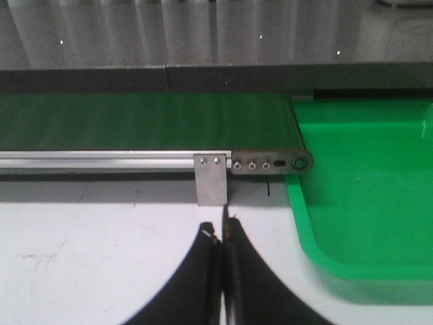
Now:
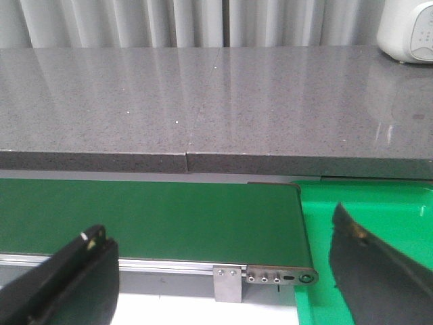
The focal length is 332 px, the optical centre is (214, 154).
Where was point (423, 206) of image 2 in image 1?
[424, 122]
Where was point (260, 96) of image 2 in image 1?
[247, 29]
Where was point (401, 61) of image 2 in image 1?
[394, 4]
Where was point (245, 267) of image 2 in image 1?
[230, 153]
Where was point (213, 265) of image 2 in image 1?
[194, 154]
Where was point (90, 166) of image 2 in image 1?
[59, 86]
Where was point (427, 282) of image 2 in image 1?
on the gripper
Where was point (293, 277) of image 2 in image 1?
[285, 163]
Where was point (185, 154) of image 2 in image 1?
[164, 67]
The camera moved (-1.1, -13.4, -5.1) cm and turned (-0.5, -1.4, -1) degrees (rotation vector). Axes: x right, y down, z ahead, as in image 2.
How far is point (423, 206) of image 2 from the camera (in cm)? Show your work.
Match in image 1: (424, 122)
Lens distortion: small
Corrected for the turn = (424, 122) rotated by (0.5, 1.4, 1) degrees = (436, 122)
Parallax in y = 122 − 206 = -84 px
Pixels from centre = 122 − 154 = -32 px
Depth = (focal length × move down − pixels from centre × move ahead) ÷ parallax = (332 × (-13.4) − (-32) × (-5.1)) ÷ (-84) = (-4448.8 − 163.2) ÷ (-84) = -4612 ÷ (-84) = 54.9 cm
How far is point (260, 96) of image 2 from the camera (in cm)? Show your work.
Match in image 1: (247, 29)
Lens distortion: small
Corrected for the turn = (247, 29) rotated by (0.5, 1.4, 1) degrees = (258, 26)
Parallax in y = 26 − 96 = -70 px
Pixels from centre = 26 − 154 = -128 px
Depth = (focal length × move down − pixels from centre × move ahead) ÷ parallax = (332 × (-13.4) − (-128) × (-5.1)) ÷ (-70) = (-4448.8 − 652.8) ÷ (-70) = -5101.6 ÷ (-70) = 72.9 cm
